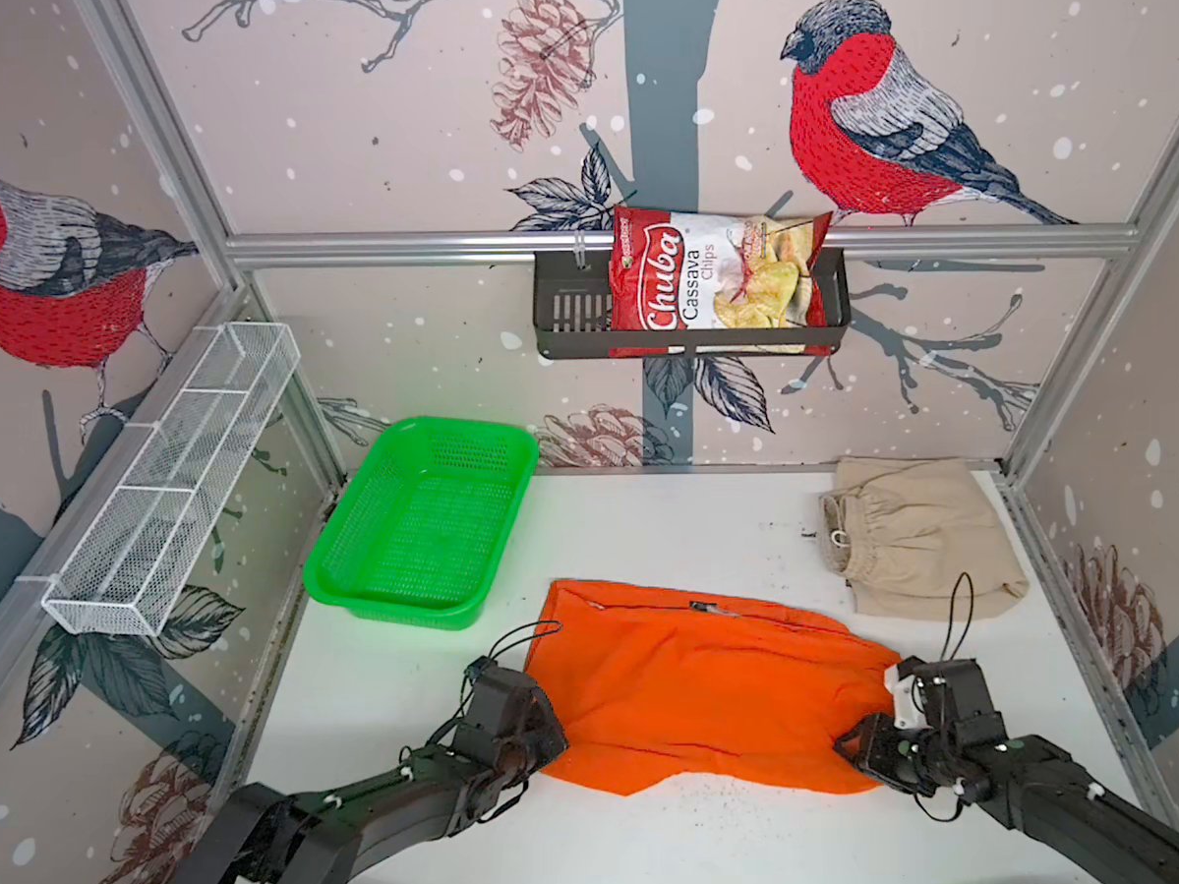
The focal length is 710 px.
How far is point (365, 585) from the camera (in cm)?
108.7
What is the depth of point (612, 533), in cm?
114.2
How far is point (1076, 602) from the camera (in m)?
1.114
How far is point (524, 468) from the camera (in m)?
1.112
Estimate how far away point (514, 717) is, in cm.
74.7
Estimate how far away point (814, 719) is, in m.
0.955
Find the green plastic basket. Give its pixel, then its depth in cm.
(423, 534), 115.0 cm
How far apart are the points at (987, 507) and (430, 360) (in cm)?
91.8
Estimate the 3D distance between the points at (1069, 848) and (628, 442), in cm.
86.8
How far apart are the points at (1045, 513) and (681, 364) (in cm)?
66.7
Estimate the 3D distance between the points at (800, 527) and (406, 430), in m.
0.665
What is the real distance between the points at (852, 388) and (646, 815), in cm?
73.2
